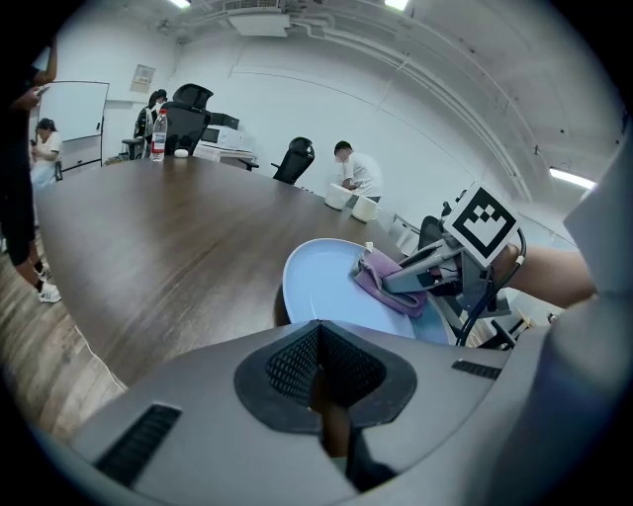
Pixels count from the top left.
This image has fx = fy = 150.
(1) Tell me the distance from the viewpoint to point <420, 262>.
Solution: Depth: 17.7 centimetres.
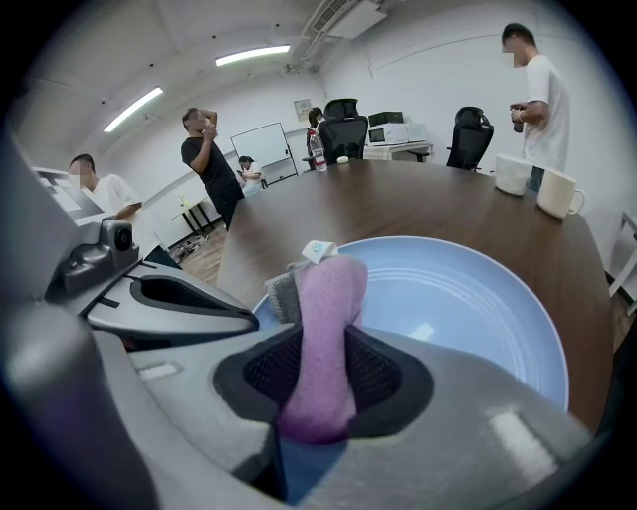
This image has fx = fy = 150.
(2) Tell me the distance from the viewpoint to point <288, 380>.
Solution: Depth: 8.0 centimetres.
